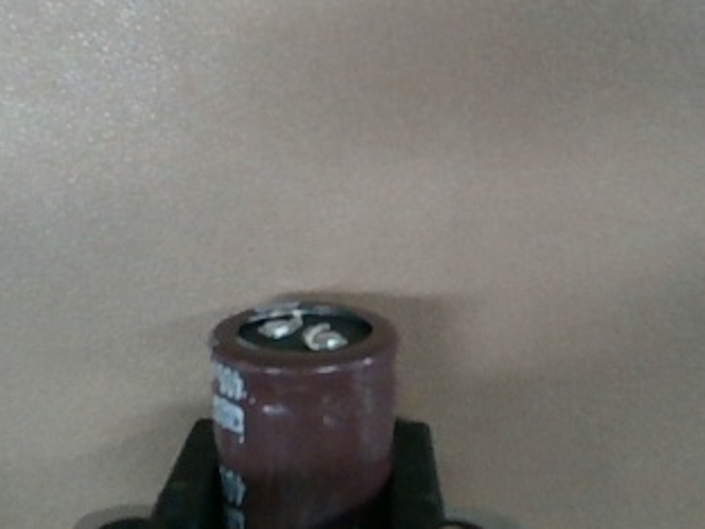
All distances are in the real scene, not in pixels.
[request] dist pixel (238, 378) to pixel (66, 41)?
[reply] 6.8cm
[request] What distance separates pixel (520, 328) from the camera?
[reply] 16.0cm
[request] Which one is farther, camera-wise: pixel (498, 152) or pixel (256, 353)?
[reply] Pixel (498, 152)
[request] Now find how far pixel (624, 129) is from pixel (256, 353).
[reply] 7.4cm
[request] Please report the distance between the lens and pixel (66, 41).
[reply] 15.1cm
